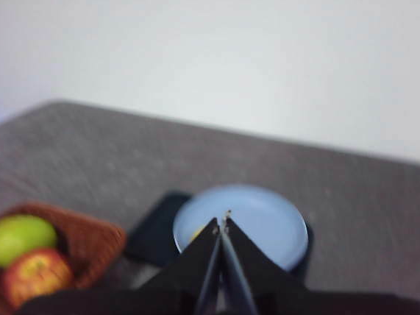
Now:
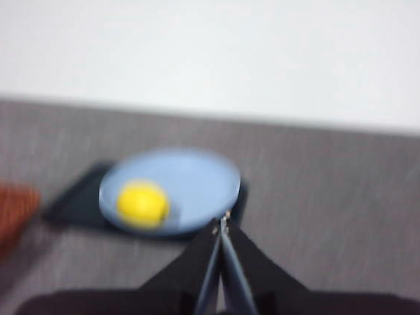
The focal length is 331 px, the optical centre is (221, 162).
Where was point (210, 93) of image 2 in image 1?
[274, 119]
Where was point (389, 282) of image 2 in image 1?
out of view
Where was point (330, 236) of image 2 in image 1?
hidden
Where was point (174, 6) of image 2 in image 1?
[245, 36]
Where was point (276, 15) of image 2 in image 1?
[350, 47]
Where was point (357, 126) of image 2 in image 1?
out of view
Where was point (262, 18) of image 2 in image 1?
[335, 50]
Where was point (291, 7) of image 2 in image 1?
[368, 40]
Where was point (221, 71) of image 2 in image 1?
[287, 99]
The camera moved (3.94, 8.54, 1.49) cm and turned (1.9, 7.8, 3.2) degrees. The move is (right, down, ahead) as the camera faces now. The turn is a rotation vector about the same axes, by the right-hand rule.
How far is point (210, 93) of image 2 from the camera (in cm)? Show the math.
Match in image 1: (274, 119)
Lens distortion: small
Without the rotation = (274, 119) rotated by (-1.9, -7.8, -3.2) degrees = (226, 129)
Disparity in y = 129 - 93 = 36 px
Pixels from centre = 129 - 162 = -33 px
Depth = (focal length × move down - pixels from centre × move ahead) / disparity = (331 × 8.54 - (-33) × 1.49) / 36 = (2826.74 - (-49.17)) / 36 = 2875.91 / 36 = 79.9 cm
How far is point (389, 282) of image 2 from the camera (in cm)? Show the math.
Match in image 1: out of view, so can't triangulate
Estimated depth ≈ 37.0 cm
